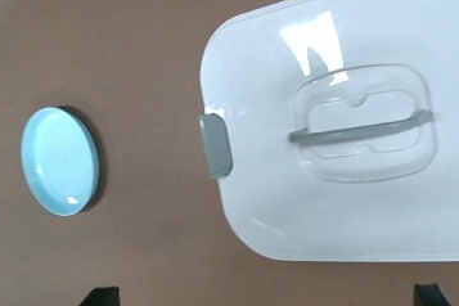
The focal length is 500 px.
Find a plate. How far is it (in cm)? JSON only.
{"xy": [58, 149], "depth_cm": 85.7}
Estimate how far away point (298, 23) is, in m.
0.443
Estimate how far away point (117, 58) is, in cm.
77.1
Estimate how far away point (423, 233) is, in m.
0.414
